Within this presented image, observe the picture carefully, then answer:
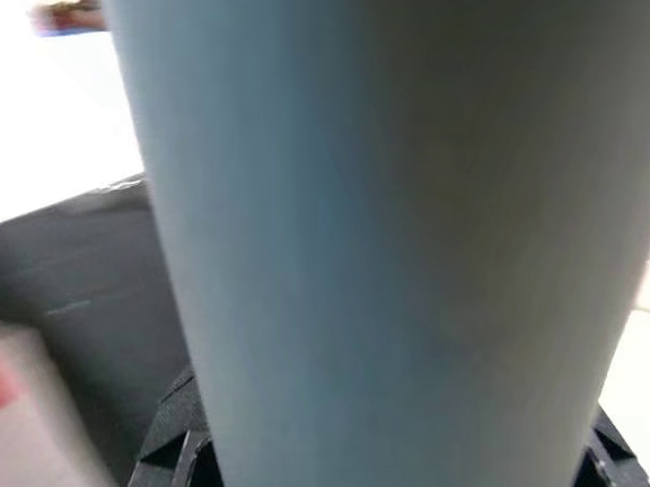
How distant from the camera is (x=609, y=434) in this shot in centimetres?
6.8

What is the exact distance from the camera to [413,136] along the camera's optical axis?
40 mm

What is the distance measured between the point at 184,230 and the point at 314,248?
0.052 ft

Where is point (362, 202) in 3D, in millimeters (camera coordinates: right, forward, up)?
(4, 43, 4)

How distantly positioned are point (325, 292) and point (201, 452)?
0.113ft

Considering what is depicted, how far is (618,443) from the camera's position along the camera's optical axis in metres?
0.066

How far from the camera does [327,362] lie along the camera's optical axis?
5.1cm

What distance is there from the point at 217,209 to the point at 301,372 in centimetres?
2.1

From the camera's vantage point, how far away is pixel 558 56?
0.039 metres

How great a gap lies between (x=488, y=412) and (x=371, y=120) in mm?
36

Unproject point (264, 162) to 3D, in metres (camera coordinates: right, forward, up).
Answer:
(-0.006, 0.043, 0.008)

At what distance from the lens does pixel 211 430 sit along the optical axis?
6.3cm

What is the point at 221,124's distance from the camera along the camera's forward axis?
43 millimetres

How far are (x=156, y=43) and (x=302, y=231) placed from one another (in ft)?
0.073

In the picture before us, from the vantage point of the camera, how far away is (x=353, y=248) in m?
0.045

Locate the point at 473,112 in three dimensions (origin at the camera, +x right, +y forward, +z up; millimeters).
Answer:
(13, 40, 11)

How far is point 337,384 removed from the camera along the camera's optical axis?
52mm
